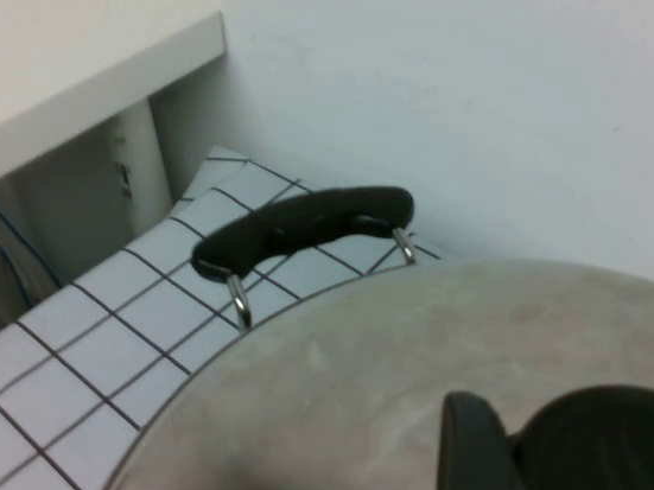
(1) Estimate how far from the lens point (90,249) is. Answer in inches. Return JSON.
Solution: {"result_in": 25.4}
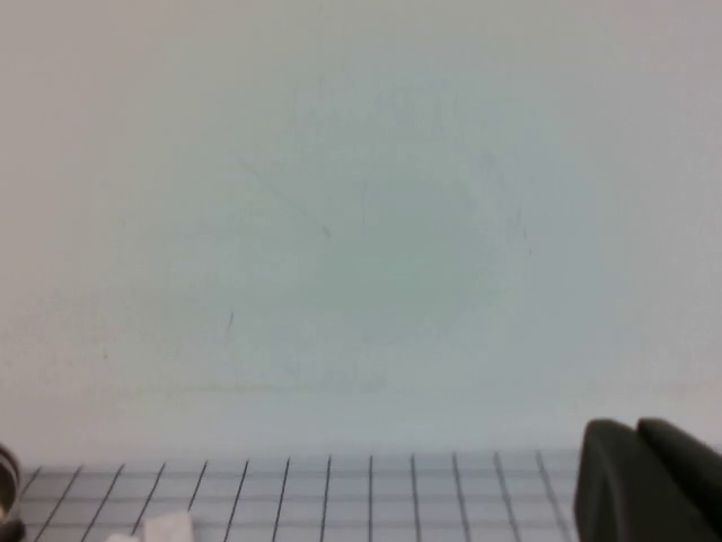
(2) Estimate how far from the lens point (271,293) is. Answer in inches. Return JSON.
Solution: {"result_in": 28.2}
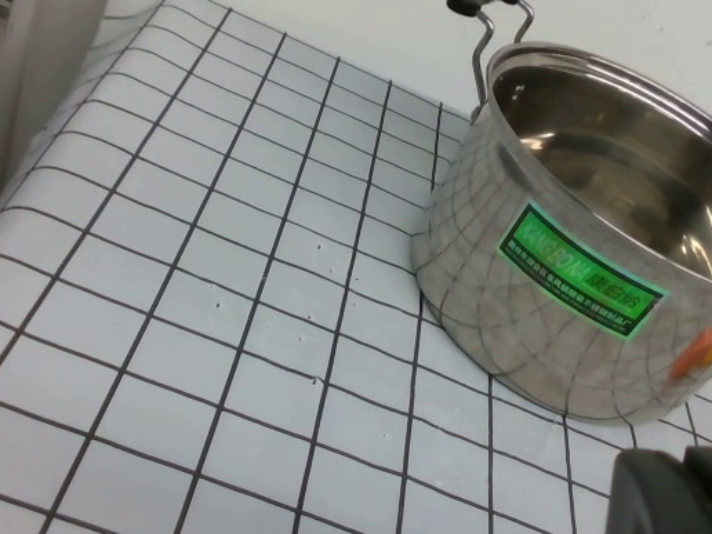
(3) Estimate how far from the lens point (489,279) is. Answer in inches. Return JSON.
Solution: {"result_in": 18.6}
